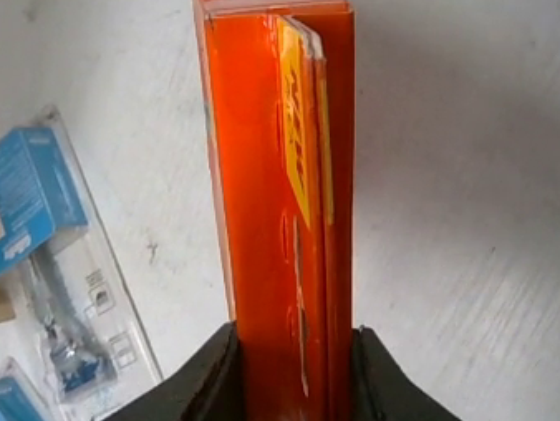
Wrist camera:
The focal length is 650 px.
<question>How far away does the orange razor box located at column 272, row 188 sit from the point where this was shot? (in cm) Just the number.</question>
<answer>11.7</answer>
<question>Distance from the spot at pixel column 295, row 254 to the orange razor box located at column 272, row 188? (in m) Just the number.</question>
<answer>0.013</answer>
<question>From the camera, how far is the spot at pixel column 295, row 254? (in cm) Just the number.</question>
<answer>12.1</answer>
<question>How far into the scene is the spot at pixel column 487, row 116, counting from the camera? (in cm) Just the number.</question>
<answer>26.0</answer>
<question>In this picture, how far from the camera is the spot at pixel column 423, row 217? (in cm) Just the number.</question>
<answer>27.7</answer>
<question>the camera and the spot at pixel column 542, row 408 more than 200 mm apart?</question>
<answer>Yes</answer>
